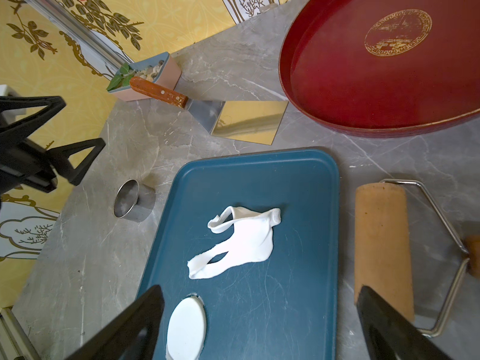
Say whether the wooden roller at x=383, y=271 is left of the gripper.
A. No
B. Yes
A

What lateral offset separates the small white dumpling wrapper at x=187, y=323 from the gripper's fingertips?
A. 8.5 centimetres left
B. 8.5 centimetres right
A

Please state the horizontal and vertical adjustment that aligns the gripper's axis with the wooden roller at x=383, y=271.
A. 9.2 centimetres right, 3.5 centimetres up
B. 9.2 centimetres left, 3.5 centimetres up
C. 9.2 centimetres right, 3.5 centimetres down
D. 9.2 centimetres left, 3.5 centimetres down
C

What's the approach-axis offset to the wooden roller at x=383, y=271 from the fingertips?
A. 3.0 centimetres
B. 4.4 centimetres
B

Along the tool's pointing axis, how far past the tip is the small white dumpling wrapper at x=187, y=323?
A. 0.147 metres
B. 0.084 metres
B

